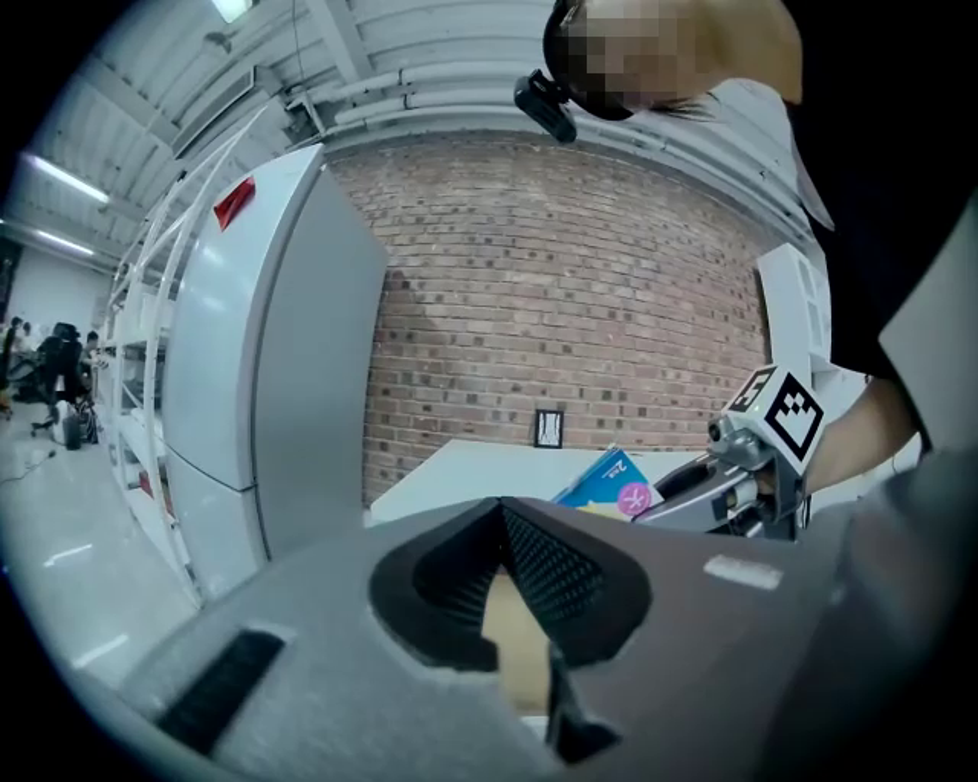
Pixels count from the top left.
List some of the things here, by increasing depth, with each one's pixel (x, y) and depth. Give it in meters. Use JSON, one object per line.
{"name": "blue box", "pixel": [615, 487], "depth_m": 0.177}
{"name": "small black picture frame", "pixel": [547, 423], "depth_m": 0.874}

